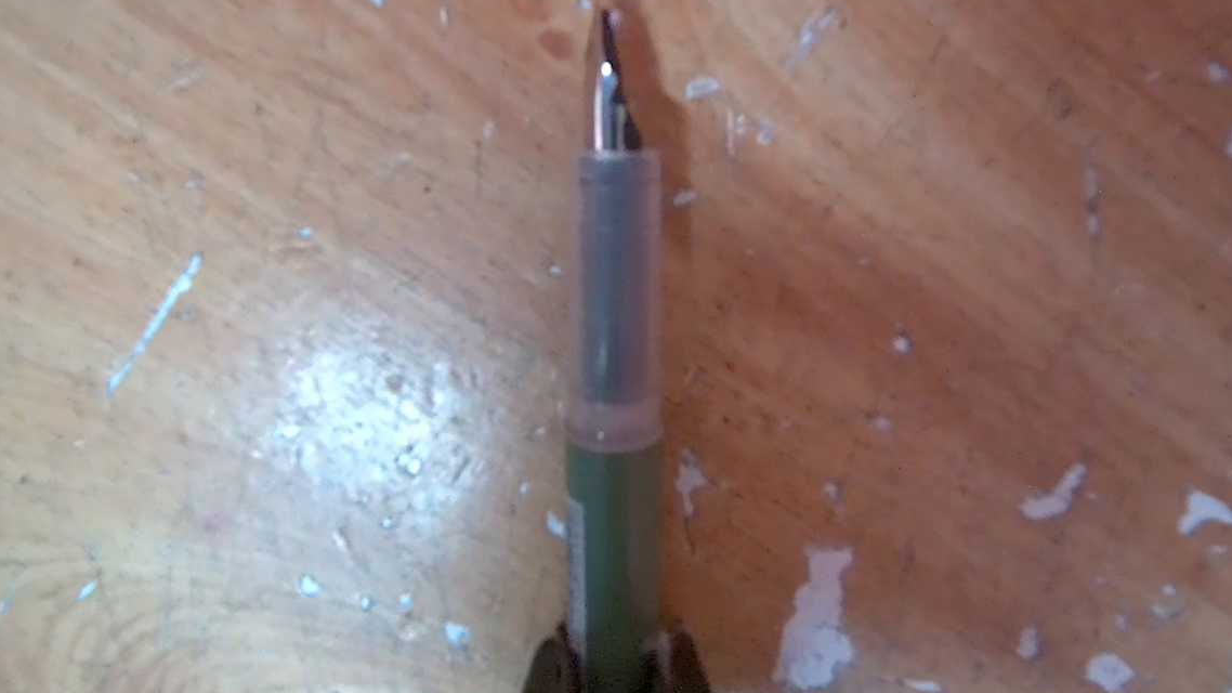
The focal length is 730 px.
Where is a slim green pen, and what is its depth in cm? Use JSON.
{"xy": [613, 382], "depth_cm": 8.6}
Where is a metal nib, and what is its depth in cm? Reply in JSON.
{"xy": [613, 130], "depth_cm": 8.5}
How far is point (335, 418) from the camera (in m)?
0.10
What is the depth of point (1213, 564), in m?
0.09
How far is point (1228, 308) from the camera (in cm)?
8.5
